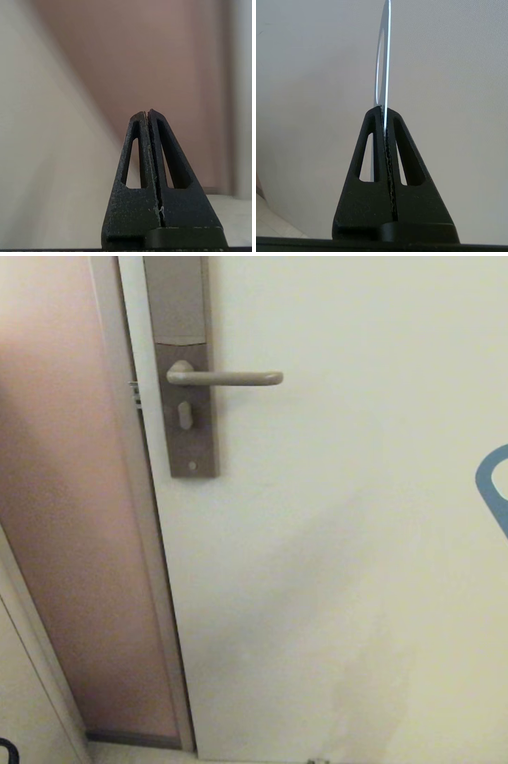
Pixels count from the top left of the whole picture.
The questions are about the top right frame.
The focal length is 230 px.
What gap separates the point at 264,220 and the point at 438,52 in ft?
3.033

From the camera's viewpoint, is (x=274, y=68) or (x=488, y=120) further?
(x=274, y=68)

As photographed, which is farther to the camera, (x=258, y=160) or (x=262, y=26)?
(x=258, y=160)

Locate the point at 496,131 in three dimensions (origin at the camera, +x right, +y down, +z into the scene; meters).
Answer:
(0.123, 0.007, 0.256)

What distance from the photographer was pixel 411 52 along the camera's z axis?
0.252 m

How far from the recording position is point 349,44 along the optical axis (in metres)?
0.287

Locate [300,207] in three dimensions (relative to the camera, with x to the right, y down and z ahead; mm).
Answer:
(-263, 264, 703)

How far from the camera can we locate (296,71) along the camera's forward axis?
0.365 metres

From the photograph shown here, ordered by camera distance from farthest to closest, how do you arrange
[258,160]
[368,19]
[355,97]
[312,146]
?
[258,160] → [312,146] → [355,97] → [368,19]

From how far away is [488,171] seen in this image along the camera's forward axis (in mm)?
290

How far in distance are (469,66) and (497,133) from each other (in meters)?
0.082

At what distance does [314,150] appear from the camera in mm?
477

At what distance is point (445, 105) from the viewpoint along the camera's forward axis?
0.881 ft

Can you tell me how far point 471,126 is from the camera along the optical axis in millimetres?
267

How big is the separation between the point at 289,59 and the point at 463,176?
319 mm

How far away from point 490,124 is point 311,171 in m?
0.418

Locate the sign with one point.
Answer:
(384,63)

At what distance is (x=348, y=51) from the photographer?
0.293m
